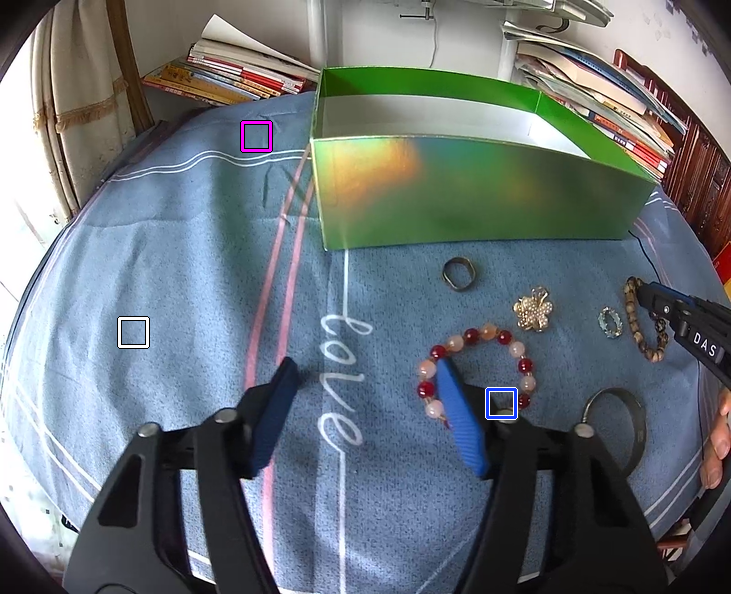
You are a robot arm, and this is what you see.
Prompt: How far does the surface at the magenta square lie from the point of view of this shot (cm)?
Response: Around 28.2 cm.

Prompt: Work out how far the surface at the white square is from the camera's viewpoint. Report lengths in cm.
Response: Around 13.6 cm.

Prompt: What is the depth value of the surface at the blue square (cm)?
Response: Around 11.6 cm.

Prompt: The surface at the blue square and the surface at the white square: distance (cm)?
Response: Around 22.0 cm.

